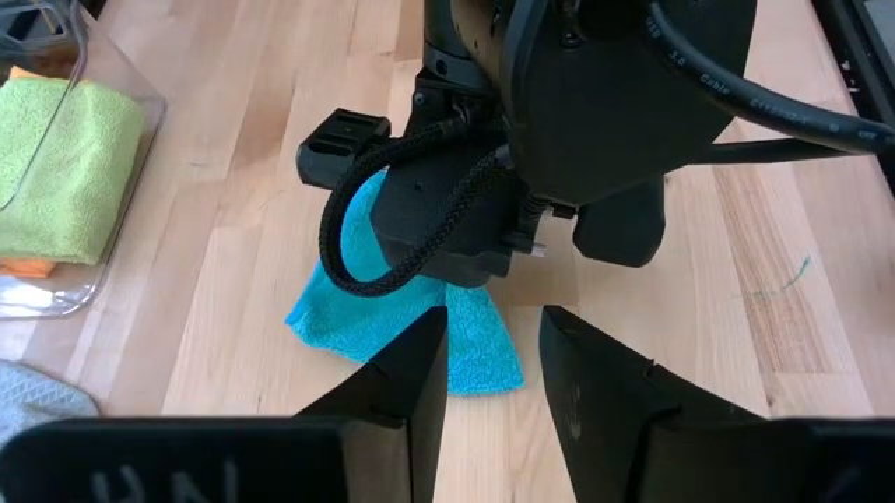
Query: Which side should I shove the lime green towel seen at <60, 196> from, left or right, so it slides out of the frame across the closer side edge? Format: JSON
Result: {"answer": "right"}
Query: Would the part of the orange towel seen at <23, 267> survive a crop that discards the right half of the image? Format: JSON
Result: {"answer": "yes"}
